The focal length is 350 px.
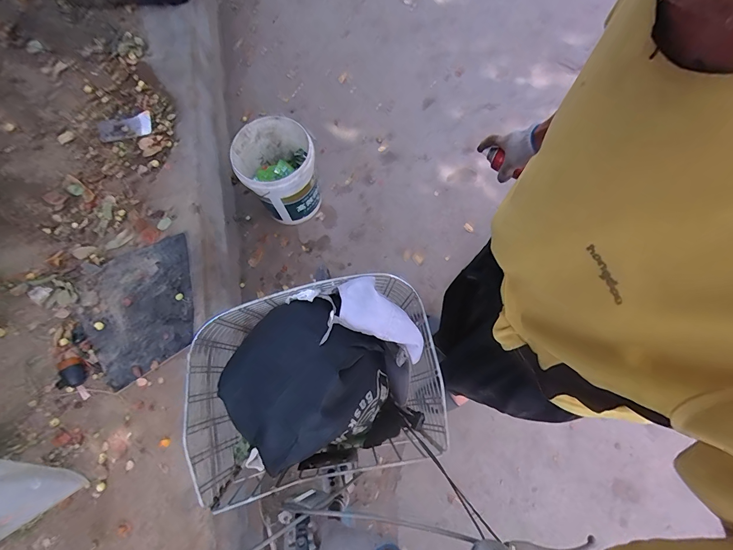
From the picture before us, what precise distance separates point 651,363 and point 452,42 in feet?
6.708

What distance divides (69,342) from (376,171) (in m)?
1.255

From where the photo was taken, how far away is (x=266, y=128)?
52.46 inches

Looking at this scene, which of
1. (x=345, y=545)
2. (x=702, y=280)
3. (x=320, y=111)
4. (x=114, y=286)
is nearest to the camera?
(x=702, y=280)

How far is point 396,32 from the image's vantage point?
1.835 m

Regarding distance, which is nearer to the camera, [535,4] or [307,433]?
[307,433]

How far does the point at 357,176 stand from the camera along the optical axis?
5.258 feet

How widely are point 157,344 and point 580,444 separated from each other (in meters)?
1.399

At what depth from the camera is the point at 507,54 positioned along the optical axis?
5.878 ft

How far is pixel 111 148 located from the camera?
108.2 centimetres

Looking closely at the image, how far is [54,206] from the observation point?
978 mm

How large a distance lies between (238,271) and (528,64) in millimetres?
1730

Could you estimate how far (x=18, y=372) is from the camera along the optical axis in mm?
841

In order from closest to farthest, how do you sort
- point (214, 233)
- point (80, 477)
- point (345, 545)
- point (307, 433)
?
1. point (345, 545)
2. point (307, 433)
3. point (80, 477)
4. point (214, 233)

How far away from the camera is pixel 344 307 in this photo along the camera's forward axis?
0.490 metres

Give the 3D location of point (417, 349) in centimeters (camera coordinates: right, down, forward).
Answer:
(7.3, 10.7, 50.4)

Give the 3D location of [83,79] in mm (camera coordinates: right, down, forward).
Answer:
(-910, -629, 1127)

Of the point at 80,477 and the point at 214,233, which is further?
the point at 214,233

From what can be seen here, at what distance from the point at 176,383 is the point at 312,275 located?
0.670 meters

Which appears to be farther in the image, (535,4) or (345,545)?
(535,4)

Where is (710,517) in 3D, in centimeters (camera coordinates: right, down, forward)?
(109.0, 76.7, 111.1)

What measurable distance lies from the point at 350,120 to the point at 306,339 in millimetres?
1472

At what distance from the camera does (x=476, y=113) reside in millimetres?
1694
